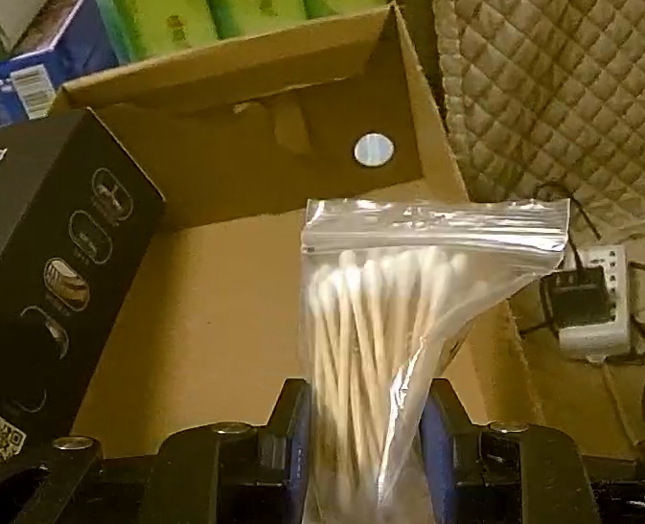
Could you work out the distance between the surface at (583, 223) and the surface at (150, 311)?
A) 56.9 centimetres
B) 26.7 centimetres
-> A)
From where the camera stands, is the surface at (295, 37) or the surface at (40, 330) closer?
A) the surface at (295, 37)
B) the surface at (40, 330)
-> B)
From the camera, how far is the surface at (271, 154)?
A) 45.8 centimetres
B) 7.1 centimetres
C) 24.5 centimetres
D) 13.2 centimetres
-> A)
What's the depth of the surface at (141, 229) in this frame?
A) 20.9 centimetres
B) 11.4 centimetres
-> A)
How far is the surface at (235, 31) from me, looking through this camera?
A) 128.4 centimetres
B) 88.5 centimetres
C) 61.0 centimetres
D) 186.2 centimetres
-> C)
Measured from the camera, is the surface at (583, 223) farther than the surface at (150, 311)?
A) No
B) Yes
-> B)
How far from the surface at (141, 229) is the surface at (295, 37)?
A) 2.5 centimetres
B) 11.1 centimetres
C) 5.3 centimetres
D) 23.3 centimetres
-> D)
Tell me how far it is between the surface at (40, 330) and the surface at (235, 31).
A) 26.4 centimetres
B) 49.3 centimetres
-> B)
